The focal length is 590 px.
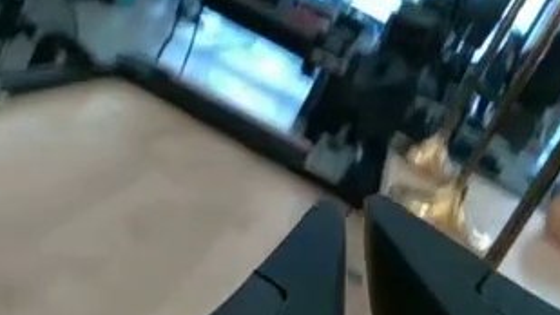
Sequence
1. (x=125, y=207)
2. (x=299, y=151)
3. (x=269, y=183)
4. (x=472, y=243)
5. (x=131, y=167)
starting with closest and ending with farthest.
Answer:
1. (x=472, y=243)
2. (x=125, y=207)
3. (x=131, y=167)
4. (x=269, y=183)
5. (x=299, y=151)

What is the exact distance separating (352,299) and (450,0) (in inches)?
13.32

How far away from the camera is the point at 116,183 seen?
1.754 feet

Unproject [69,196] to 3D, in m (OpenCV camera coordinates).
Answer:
(-0.170, 0.031, 0.482)

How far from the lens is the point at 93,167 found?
0.543 meters

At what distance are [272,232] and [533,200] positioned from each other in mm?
394

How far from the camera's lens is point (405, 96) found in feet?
1.956

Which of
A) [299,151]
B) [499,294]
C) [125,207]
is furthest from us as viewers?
[299,151]

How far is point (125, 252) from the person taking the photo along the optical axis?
1.480 ft

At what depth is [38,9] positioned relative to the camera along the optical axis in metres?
2.754

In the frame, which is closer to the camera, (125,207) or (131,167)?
(125,207)

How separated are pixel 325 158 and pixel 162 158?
255mm

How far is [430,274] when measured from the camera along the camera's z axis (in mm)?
75

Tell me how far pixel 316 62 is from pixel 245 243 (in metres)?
0.218

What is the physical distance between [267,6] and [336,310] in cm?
112.9

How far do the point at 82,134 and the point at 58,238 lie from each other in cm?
18.9

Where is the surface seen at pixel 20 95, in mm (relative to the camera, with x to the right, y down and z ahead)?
(-267, -65, 607)

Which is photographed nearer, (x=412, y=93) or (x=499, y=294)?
(x=499, y=294)

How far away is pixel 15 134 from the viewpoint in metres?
0.529

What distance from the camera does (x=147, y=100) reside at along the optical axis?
0.769m

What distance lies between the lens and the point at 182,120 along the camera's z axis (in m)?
0.765

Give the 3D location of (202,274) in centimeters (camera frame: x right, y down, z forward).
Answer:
(-6.1, 9.1, 47.2)
